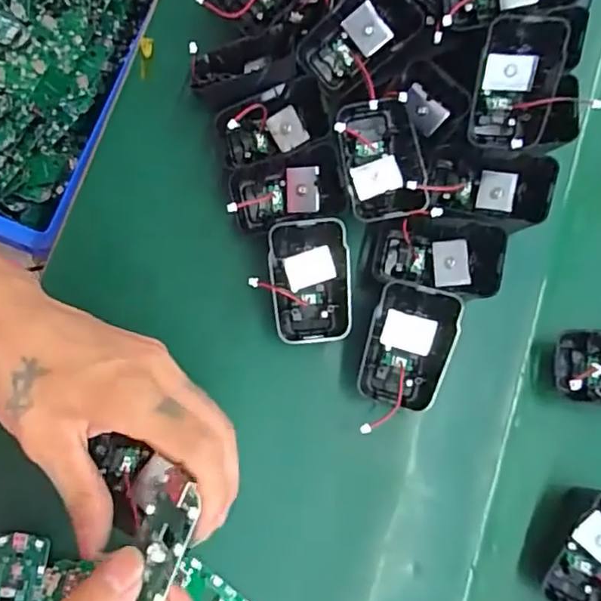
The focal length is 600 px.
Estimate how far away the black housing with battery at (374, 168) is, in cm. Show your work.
Opposite edges: (367, 102), (394, 218)
Actual size: about 7.0 cm
Apparent size = sqrt((394 - 367)^2 + (218 - 102)^2) = 119 px
Distance from the camera = focal length * actual size / apparent size = 600 * 7.0 / 119 = 35.3 cm
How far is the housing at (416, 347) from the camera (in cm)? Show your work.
Opposite edges: (422, 289), (393, 406)
Actual size: about 6.9 cm
Apparent size = sqrt((422 - 393)^2 + (406 - 289)^2) = 121 px
Distance from the camera = focal length * actual size / apparent size = 600 * 6.9 / 121 = 34.2 cm
